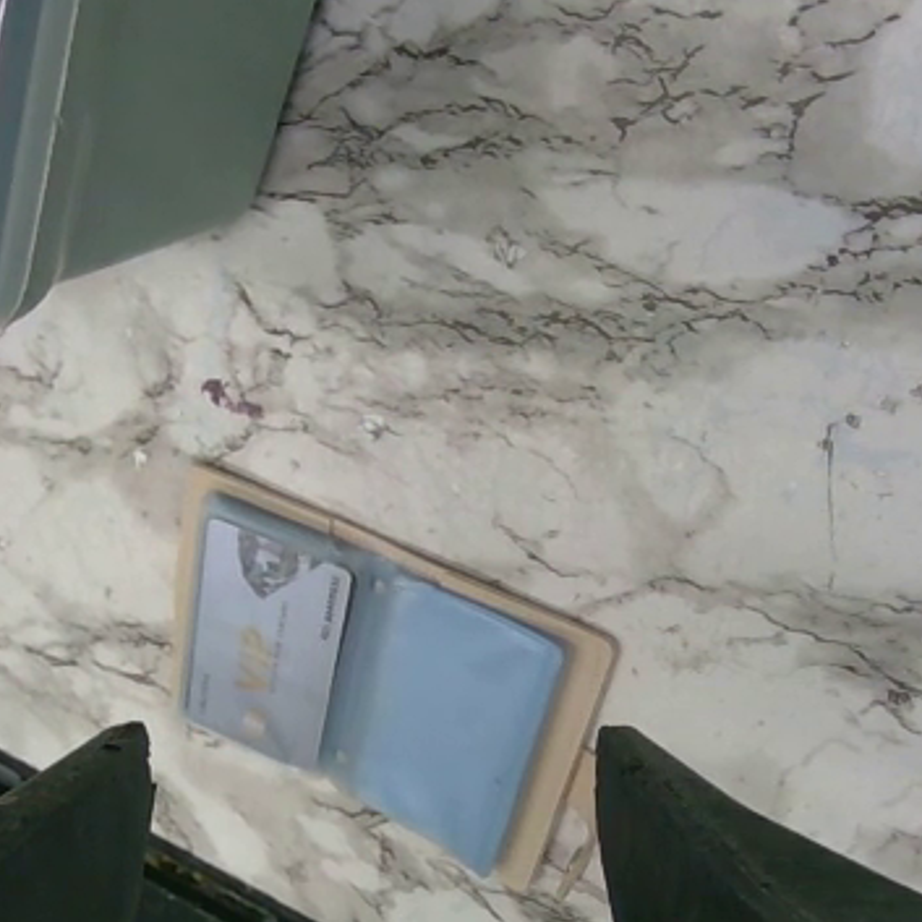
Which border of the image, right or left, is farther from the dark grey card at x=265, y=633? right
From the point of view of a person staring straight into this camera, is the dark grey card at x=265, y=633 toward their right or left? right
